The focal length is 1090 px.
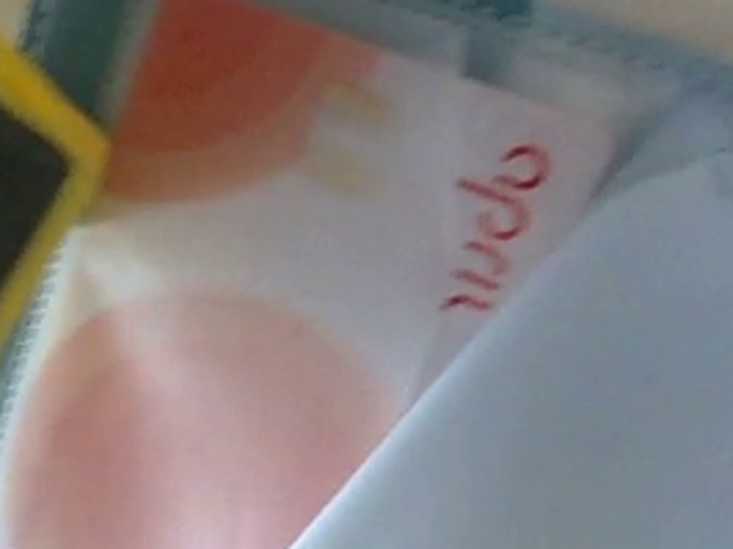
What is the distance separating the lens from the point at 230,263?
0.444 ft

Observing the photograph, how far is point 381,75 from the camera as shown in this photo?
128 millimetres

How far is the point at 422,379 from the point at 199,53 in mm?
48

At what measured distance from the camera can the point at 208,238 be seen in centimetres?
13.5

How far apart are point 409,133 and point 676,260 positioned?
3.3cm

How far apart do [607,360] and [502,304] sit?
0.013 m

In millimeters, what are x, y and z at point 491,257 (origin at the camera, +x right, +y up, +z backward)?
(14, 2, -131)

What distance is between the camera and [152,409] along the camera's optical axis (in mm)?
140

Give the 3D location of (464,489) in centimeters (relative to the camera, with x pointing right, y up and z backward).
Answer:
(1.1, -2.5, -12.7)

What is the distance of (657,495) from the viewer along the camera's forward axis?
0.424 feet

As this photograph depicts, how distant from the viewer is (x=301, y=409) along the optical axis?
0.136 meters

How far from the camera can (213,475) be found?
13.9 centimetres

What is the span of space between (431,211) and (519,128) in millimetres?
14

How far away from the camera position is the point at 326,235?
0.133 m

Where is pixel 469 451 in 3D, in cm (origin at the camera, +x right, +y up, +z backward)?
(1.1, -2.0, -12.8)

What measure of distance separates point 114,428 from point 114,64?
0.048 metres

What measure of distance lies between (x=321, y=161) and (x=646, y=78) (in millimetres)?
38

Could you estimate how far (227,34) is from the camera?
12.9 centimetres
